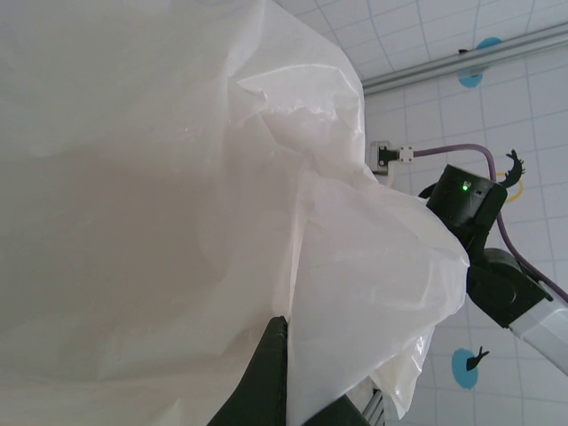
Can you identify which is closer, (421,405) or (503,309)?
(503,309)

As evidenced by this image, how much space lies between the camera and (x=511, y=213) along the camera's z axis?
720 millimetres

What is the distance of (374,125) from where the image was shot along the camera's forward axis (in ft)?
2.828

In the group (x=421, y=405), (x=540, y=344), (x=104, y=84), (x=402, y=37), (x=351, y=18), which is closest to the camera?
(x=104, y=84)

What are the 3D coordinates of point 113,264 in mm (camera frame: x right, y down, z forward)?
(-111, 32, 225)

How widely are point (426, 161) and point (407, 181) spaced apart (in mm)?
62

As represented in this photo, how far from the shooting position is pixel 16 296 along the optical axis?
7.32 inches

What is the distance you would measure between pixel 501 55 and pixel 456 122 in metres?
0.154

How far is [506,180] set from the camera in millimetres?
727

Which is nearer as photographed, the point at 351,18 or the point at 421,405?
the point at 351,18

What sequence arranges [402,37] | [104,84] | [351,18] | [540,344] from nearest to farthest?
[104,84] → [540,344] → [351,18] → [402,37]

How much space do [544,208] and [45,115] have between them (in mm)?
832

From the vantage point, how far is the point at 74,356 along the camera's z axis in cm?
19.9

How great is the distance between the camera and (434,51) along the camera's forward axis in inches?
29.21

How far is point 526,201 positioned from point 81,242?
801 millimetres

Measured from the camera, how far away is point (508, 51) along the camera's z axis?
2.349 ft

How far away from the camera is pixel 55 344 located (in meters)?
0.195

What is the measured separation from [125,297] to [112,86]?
0.139 meters

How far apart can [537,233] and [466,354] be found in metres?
0.291

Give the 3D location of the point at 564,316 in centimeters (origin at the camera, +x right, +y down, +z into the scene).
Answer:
(28.7, 10.4, 35.1)

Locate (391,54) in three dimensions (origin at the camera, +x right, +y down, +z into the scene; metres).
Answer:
(0.236, -0.346, 0.747)

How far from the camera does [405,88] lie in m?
0.833

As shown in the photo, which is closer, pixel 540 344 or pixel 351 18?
pixel 540 344
